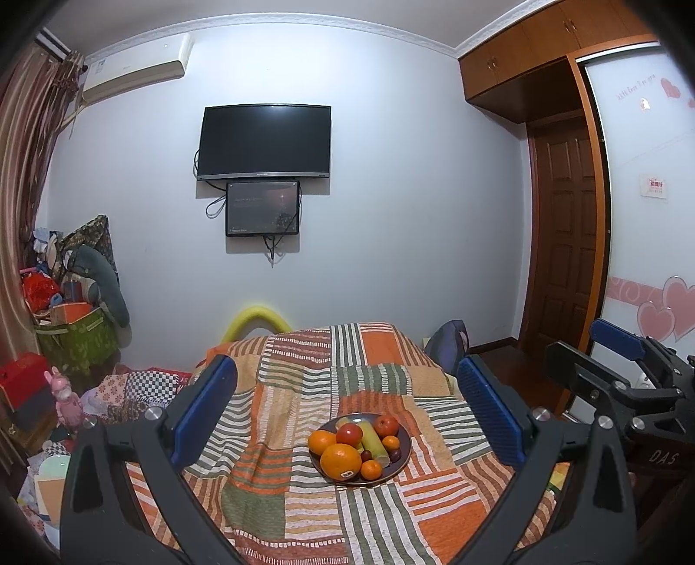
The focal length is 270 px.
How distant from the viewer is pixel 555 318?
5.389 feet

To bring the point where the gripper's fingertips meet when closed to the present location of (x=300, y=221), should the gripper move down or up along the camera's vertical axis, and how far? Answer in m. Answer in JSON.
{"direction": "up", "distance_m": 0.361}

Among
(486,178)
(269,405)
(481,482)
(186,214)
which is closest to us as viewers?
(481,482)

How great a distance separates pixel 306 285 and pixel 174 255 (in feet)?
2.591

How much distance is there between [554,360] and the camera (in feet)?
0.316

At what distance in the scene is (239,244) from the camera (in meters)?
1.368

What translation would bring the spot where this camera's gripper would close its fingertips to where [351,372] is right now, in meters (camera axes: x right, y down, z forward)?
(0.008, 0.217, 0.575)

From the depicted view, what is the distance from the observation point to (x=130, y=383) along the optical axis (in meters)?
0.694

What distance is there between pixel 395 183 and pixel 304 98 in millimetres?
769

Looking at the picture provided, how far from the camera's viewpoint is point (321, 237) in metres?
1.483

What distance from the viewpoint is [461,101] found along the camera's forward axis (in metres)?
1.550

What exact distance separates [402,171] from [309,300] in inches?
38.17

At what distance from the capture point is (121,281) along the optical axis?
117.9cm

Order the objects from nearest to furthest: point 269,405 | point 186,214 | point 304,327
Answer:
point 269,405 → point 186,214 → point 304,327

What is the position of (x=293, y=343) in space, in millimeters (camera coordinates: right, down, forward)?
(-168, 192, 792)

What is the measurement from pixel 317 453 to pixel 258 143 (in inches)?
54.31

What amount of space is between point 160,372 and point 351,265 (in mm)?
1151

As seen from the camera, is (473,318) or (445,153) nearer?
(445,153)

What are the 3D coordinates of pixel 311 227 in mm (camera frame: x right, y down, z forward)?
(-204, -295, 1459)

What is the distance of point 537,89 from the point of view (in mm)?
1078

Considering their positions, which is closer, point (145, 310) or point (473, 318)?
point (145, 310)

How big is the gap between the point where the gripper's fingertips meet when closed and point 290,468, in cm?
40.2

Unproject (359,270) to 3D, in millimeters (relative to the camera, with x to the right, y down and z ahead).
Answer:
(63, -62, 1578)

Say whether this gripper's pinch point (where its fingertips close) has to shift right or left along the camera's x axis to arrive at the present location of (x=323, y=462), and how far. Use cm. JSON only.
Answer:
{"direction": "left", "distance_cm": 4.0}

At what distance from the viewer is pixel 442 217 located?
5.477ft

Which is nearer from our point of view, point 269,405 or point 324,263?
point 269,405

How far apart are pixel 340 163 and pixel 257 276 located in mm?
795
